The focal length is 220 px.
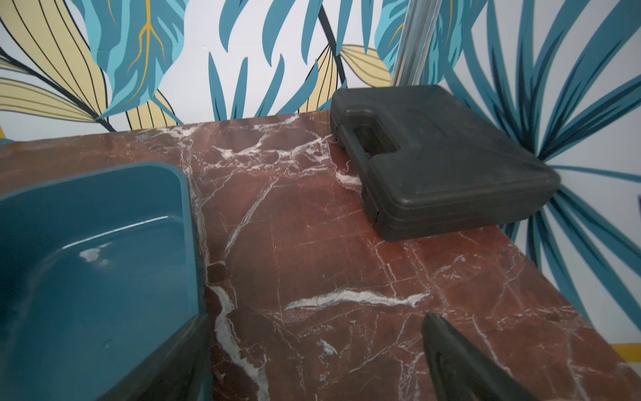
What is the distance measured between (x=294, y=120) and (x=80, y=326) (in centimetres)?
35.5

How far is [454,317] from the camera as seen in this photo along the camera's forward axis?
0.196m

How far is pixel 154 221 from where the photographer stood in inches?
9.52

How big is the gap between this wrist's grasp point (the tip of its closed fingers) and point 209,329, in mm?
47

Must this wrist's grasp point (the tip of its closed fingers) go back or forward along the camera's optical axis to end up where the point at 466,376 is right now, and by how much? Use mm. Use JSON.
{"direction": "back", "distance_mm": 26}

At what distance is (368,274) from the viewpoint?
0.220m

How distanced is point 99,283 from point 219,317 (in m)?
0.116

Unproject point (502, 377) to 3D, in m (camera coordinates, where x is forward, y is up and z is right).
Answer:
(0.062, -0.046, 0.052)

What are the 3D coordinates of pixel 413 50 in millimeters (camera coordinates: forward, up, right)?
(405, 245, 179)

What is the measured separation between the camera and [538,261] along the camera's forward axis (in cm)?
27.6

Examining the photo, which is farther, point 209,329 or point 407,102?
point 407,102

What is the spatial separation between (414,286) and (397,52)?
0.400 m

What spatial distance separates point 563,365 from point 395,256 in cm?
14.0

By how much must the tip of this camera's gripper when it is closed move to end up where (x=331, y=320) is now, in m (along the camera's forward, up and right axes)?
(0.097, -0.047, 0.013)

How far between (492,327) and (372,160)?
172mm

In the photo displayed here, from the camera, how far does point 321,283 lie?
0.213m

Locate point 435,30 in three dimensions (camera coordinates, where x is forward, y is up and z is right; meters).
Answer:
(0.378, 0.261, 0.204)

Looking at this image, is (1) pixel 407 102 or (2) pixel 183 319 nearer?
(2) pixel 183 319

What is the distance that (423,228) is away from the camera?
22.1cm

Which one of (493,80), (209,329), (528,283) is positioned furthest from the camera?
(493,80)

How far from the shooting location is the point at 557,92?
0.233 metres

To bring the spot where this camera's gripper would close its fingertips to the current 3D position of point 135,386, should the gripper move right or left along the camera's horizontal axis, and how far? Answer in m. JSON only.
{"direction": "left", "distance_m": 0.048}

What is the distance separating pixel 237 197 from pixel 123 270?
126 mm

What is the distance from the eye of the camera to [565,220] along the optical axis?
0.796 ft

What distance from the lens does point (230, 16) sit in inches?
13.19

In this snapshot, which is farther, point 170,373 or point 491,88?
point 491,88

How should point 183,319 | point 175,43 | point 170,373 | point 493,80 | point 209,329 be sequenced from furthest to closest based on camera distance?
1. point 175,43
2. point 493,80
3. point 183,319
4. point 209,329
5. point 170,373
